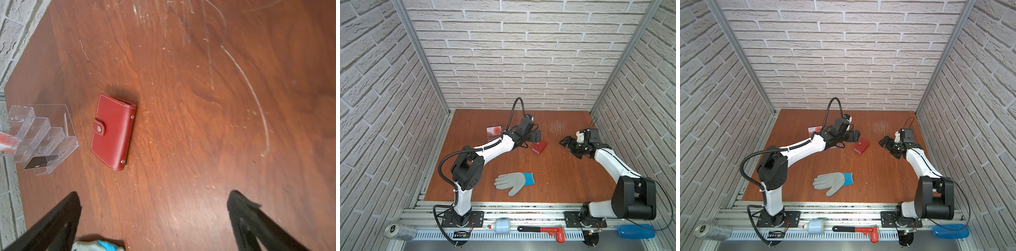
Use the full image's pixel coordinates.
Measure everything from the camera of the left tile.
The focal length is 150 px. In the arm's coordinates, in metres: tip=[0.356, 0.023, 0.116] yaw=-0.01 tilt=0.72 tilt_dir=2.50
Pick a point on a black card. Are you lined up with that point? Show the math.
Black card: pixel (37, 162)
Spot straight below the gripper: (203, 152)
Error right in the picture ≈ -0.427 m
Error up in the picture ≈ -0.095 m
Picture right, in the arm's axes = (cos(yaw), sin(yaw)) = (cos(-0.01), sin(-0.01)) = (1.000, -0.010)
Picture up, in the arm's axes = (-sin(yaw), cos(yaw)) = (0.010, 1.000)
Move = error right × picture right + error up × picture up = -0.427 × (1.000, -0.010) + (-0.095) × (0.010, 1.000) = (-0.428, -0.091) m
New position = tip + move = (0.356, 0.023) + (-0.428, -0.091) = (-0.072, -0.068) m
Distance to move = √((-0.428)² + (-0.091)²) = 0.438 m
Lined up (within 0.02 m)? 0.438 ≥ 0.02, so no
